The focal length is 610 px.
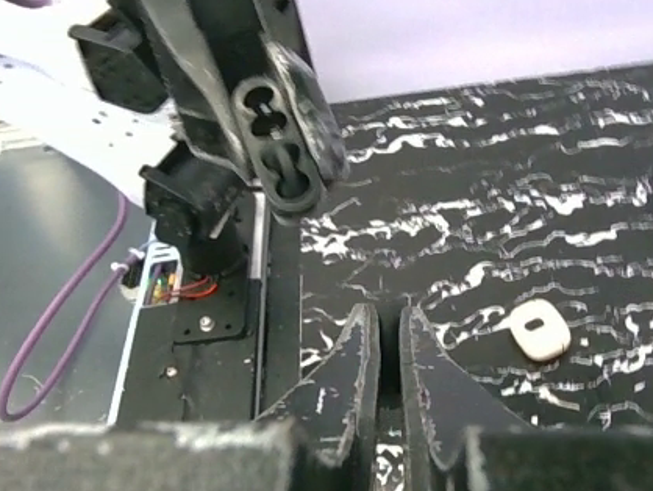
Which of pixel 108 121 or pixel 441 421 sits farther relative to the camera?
pixel 108 121

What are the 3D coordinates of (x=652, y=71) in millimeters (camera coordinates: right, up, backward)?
(432, 232, -763)

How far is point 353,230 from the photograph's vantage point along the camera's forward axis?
667 millimetres

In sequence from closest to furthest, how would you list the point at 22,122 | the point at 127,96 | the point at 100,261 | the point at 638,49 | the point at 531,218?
the point at 127,96, the point at 22,122, the point at 531,218, the point at 100,261, the point at 638,49

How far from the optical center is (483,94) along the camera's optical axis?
2.574ft

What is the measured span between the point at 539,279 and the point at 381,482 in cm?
24.5

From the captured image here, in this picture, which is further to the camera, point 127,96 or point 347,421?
point 127,96

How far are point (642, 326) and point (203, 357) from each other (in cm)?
40.7

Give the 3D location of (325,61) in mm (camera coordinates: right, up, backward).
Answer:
(0, 248, -828)

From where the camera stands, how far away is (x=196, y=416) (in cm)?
55.3

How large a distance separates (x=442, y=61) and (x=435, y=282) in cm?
36.8

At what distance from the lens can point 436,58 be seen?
0.821m

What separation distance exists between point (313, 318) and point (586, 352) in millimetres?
256

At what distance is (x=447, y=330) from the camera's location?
1.848ft

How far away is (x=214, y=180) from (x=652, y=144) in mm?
496

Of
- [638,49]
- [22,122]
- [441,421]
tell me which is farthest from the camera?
[638,49]

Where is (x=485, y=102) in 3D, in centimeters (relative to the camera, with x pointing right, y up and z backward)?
(20.6, 18.6, -77.4)

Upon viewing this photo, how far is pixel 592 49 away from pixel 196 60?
0.687 metres

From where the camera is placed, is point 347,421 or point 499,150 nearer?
point 347,421

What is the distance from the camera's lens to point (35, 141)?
0.876 m

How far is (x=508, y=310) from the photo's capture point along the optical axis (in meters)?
0.565

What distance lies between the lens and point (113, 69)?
434mm

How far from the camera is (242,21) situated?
31.9cm
